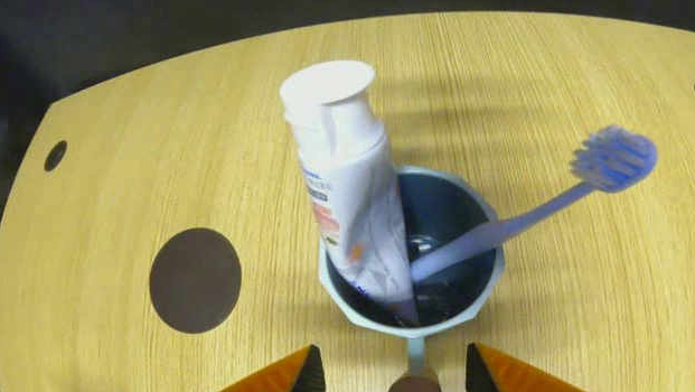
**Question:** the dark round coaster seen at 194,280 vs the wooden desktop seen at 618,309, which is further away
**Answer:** The dark round coaster

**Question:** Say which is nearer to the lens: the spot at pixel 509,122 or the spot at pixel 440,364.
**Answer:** The spot at pixel 440,364

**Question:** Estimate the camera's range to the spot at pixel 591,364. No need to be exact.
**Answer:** 18 centimetres

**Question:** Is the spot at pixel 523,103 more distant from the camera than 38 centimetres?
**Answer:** No

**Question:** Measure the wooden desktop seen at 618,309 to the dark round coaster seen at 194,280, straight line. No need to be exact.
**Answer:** 33 centimetres

